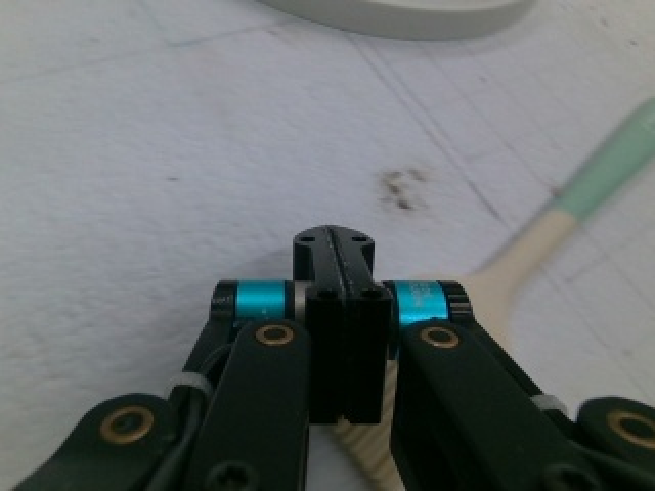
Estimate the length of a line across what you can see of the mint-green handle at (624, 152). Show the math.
Physical size: about 1.5 cm
Edges: (609, 137), (639, 167)
Apparent size = sqrt((639 - 609)^2 + (167 - 137)^2) = 42 px
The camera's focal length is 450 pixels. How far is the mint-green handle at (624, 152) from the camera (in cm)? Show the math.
Depth = focal length * physical size / apparent size = 450 * 1.5 / 42 = 16.1 cm
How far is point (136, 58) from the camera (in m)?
0.138
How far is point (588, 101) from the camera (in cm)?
17.6
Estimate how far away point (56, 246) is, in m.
0.105
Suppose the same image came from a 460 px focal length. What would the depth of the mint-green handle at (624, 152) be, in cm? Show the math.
Depth = focal length * physical size / apparent size = 460 * 1.5 / 42 = 16.4 cm
